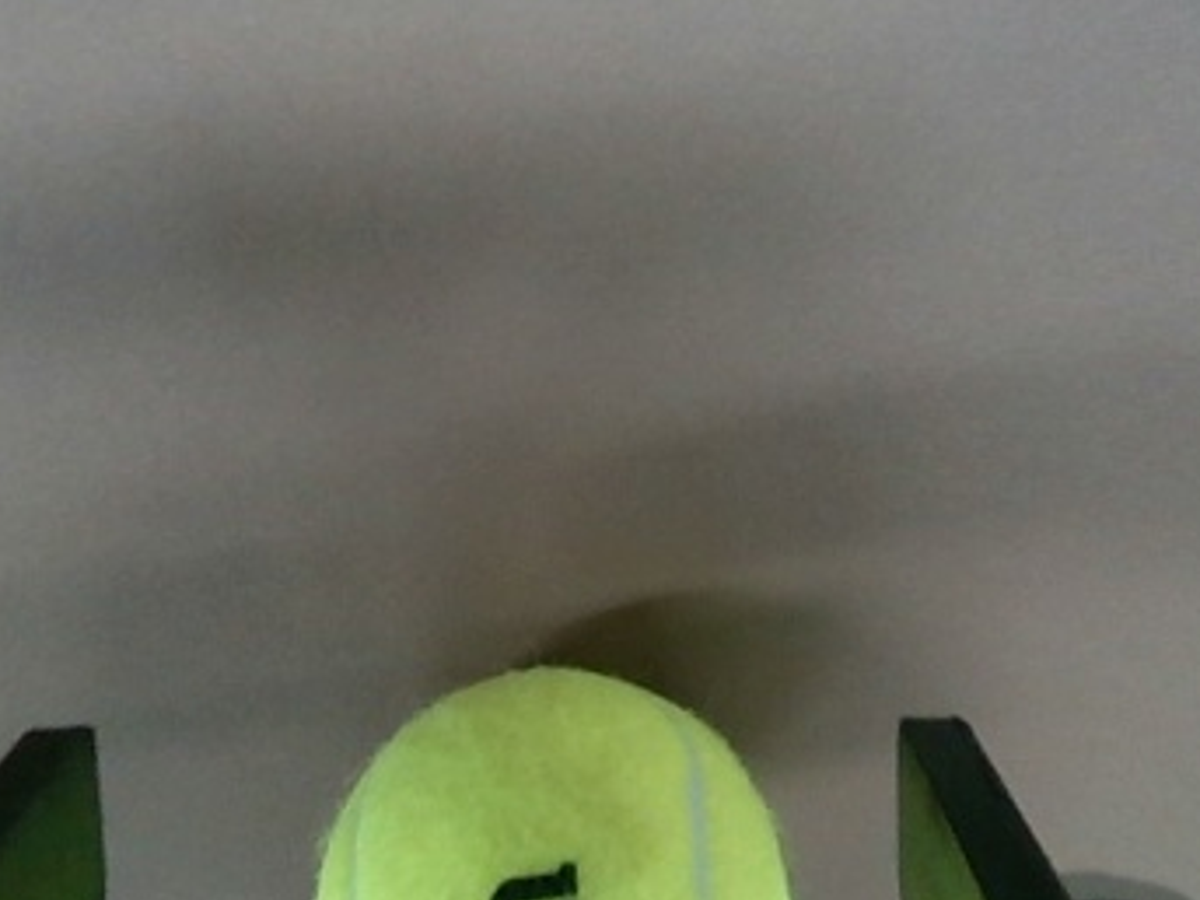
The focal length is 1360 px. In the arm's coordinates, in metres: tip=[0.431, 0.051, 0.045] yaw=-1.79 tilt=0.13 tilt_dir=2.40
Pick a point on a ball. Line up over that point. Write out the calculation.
Ball: pixel (554, 887)
Where the gripper would land: (537, 559)
Offset right in the picture ≈ 0.005 m
Offset up in the picture ≈ -0.028 m
Picture right, in the arm's axes = (cos(yaw), sin(yaw)) = (cos(-1.79), sin(-1.79)) = (-0.217, -0.976)
Picture up, in the arm's axes = (-sin(yaw), cos(yaw)) = (0.976, -0.217)
Move = offset right × picture right + offset up × picture up = 0.005 × (-0.217, -0.976) + (-0.028) × (0.976, -0.217) = (-0.028, 0.001) m
Goal = tip + move = (0.431, 0.051) + (-0.028, 0.001) = (0.403, 0.052) m
Length of the move = √((-0.028)² + 0.001²) = 0.028 m
Lined up already (within 0.02 m)? 0.028 ≥ 0.02, so no
